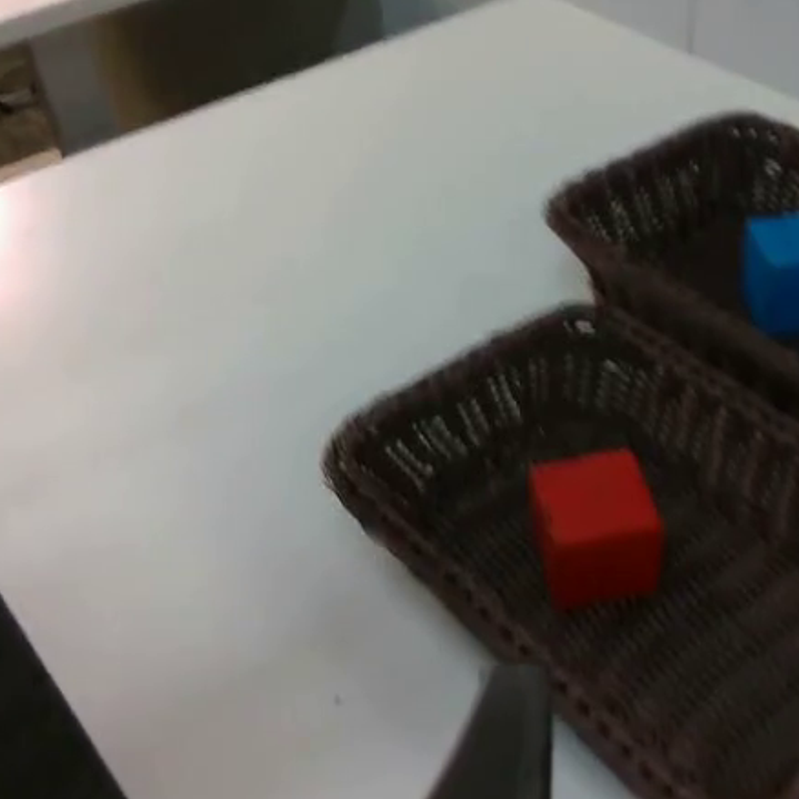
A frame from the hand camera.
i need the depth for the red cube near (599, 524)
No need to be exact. Somewhere near 49 centimeters.
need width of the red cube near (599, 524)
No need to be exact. Maybe 6 centimeters.
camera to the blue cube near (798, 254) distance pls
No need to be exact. Its depth is about 63 centimeters.
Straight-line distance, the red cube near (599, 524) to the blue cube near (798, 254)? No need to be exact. Just about 23 centimeters.
